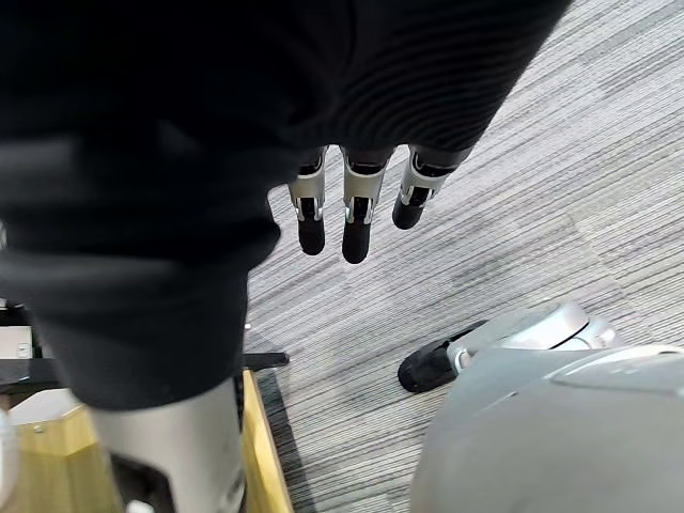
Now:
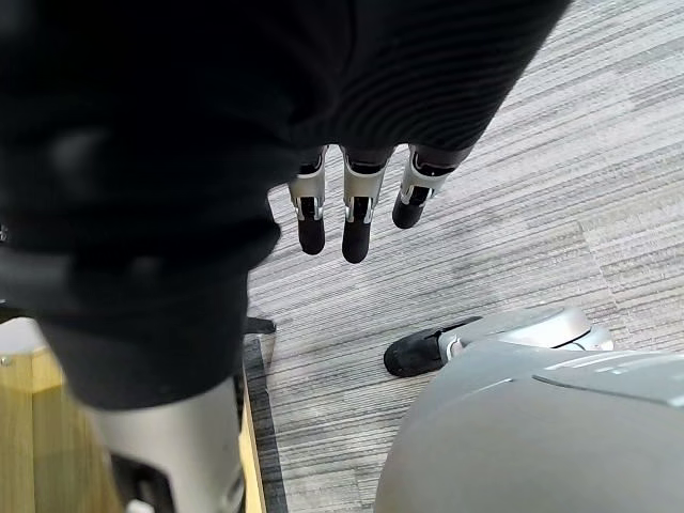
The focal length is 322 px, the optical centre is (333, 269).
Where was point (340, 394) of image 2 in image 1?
[361, 418]
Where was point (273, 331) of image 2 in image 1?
[286, 363]
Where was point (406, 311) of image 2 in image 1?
[413, 325]
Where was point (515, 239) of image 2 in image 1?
[509, 240]
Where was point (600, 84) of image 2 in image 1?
[566, 79]
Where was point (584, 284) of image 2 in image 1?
[584, 275]
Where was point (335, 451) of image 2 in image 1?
[364, 477]
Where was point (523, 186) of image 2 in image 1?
[507, 187]
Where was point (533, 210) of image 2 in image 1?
[522, 209]
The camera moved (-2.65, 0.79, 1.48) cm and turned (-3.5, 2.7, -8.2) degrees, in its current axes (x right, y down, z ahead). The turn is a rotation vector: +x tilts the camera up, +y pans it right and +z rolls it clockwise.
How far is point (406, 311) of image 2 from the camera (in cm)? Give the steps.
Match in image 1: (413, 325)
Lens distortion: small
With the camera's turn undone = (413, 325) rotated by (3.5, -2.7, 8.2) degrees = (389, 314)
Disparity in x = 389 - 406 = -17 px
Pixels from centre = 389 - 333 = 56 px
Depth = (focal length * move right - pixels from centre * move ahead) / disparity = (322 * (-2.65) - 56 * 1.48) / (-17) = (-853.3 - 82.88) / (-17) = -936.18 / (-17) = 55.1 cm
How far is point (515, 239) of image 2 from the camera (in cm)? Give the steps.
Match in image 1: (509, 240)
Lens distortion: small
With the camera's turn undone = (509, 240) rotated by (3.5, -2.7, 8.2) degrees = (494, 245)
Disparity in x = 494 - 515 = -21 px
Pixels from centre = 494 - 333 = 161 px
Depth = (focal length * move right - pixels from centre * move ahead) / disparity = (322 * (-2.65) - 161 * 1.48) / (-21) = (-853.3 - 238.28) / (-21) = -1091.58 / (-21) = 52.0 cm
